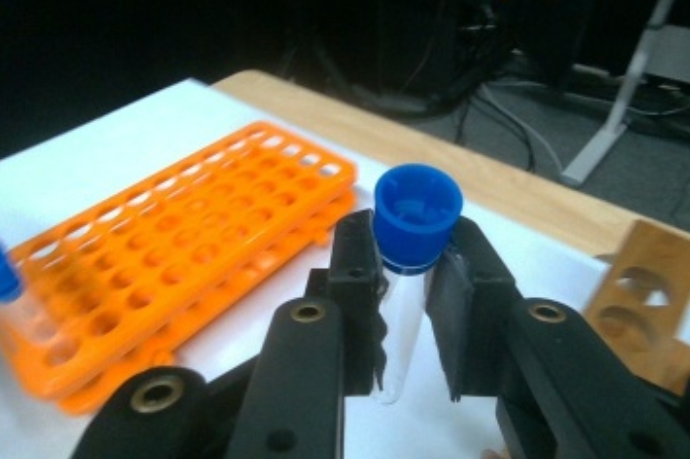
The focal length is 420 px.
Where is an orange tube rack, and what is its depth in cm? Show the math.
Pixel: (144, 265)
Edges: (7, 358), (334, 155)
Size in the image = √((334 − 7)² + (358 − 155)²) = 385 px
True size ≈ 23.9 cm
Depth = focal length × true size / size in the image = 420 × 23.9 / 385 = 26.1 cm
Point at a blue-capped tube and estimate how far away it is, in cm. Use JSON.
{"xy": [416, 191], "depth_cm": 7.1}
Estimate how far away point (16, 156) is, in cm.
44.6
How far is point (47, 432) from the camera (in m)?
0.24
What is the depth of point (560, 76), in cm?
149.2
